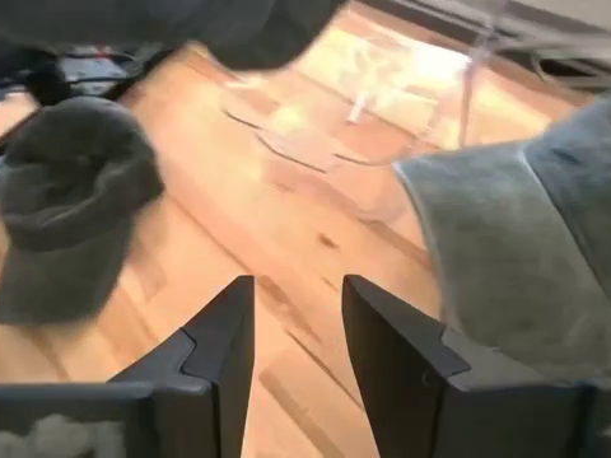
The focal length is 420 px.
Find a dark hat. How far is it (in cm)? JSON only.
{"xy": [78, 180], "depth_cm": 45.4}
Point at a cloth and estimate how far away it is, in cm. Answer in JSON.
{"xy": [546, 210], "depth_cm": 21.2}
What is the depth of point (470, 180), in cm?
22.6
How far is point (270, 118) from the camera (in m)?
0.478
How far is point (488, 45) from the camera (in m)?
0.439
